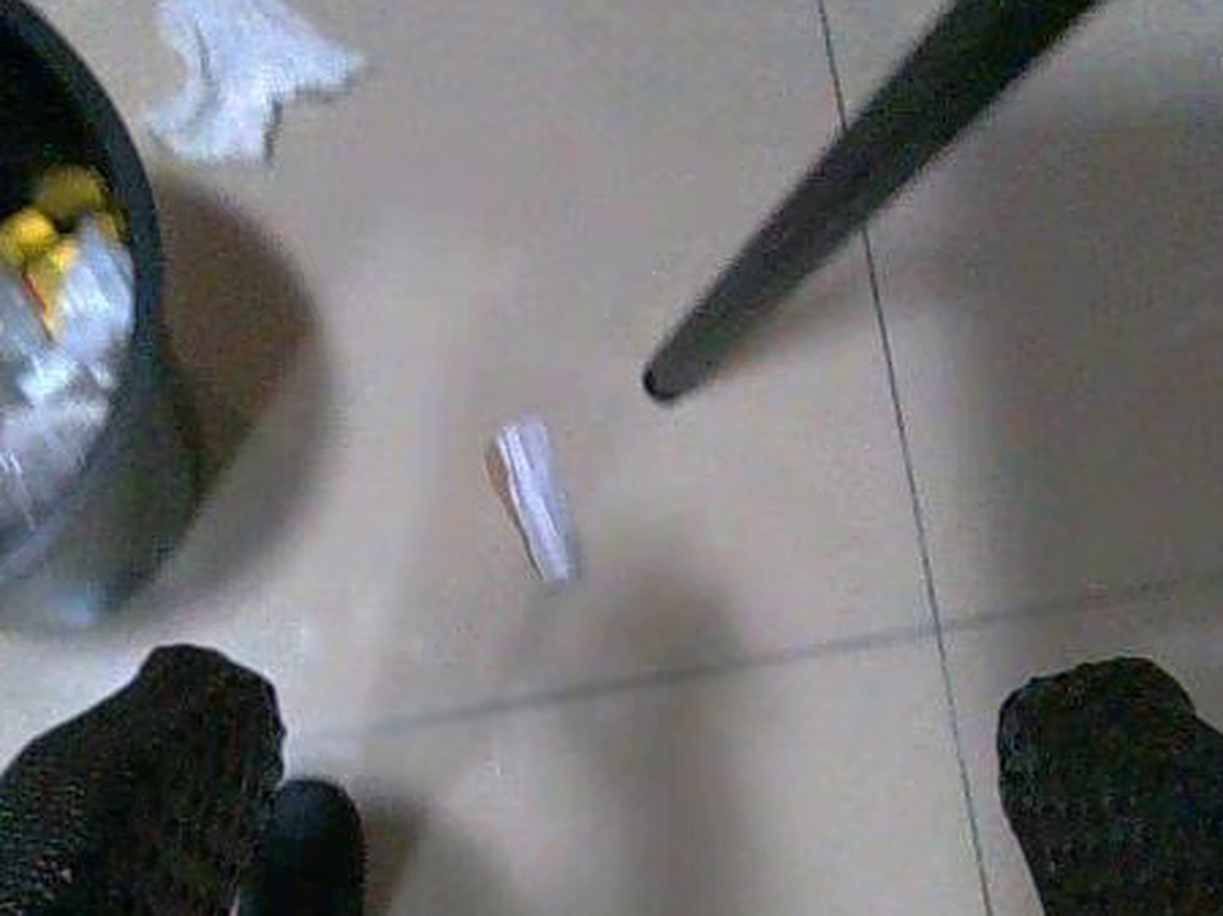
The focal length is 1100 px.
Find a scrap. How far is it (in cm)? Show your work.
Location: (534, 496)
Opposite edges: (511, 426), (551, 581)
Size in the image = √((551 − 511)² + (581 − 426)²) = 160 px
Real size ≈ 9.1 cm
Distance = focal length × real size ÷ size in the image = 1100 × 9.1 ÷ 160 = 62.6 cm
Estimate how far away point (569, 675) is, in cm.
63.1
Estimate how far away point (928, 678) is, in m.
0.658
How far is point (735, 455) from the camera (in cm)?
65.2
